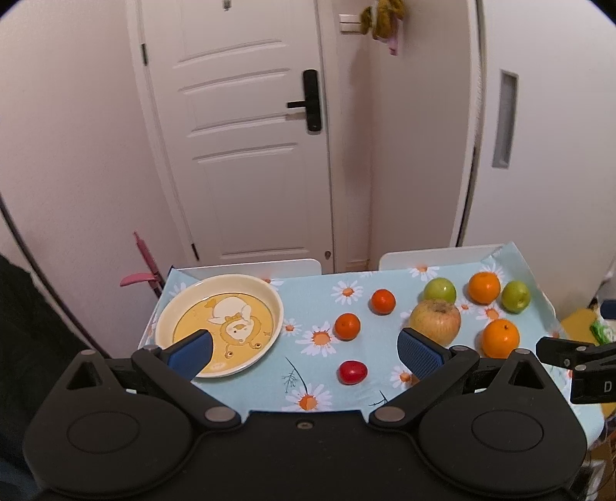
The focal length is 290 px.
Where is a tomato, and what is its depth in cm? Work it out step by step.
Location: (347, 326)
Edges: (347, 313), (347, 340)
Size in pixels = 340 - 313 = 27 px
Physical size: about 3.9 cm
Depth = focal length * physical size / size in pixels = 290 * 3.9 / 27 = 41.9 cm
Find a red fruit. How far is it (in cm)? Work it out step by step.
Location: (351, 371)
Edges: (337, 372), (367, 372)
Size in pixels = 367 - 337 = 30 px
Physical size: about 3.7 cm
Depth = focal length * physical size / size in pixels = 290 * 3.7 / 30 = 35.8 cm
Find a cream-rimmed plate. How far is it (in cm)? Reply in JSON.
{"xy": [240, 308], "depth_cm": 46.2}
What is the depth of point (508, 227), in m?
0.544
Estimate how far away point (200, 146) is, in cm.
119.0
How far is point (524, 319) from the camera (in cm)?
37.9
